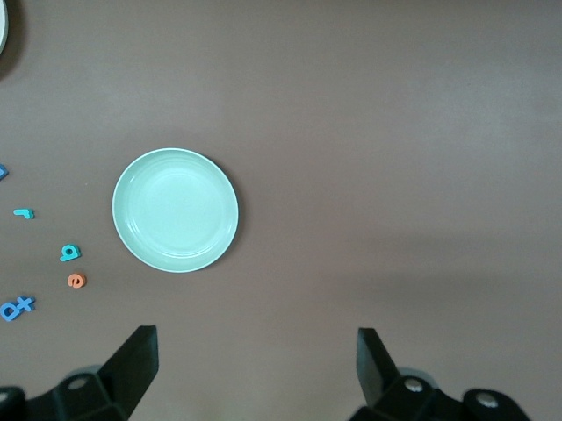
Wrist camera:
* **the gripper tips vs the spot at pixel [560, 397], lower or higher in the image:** higher
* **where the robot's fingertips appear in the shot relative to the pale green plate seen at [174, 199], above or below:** below
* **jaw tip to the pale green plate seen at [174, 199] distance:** 43 cm
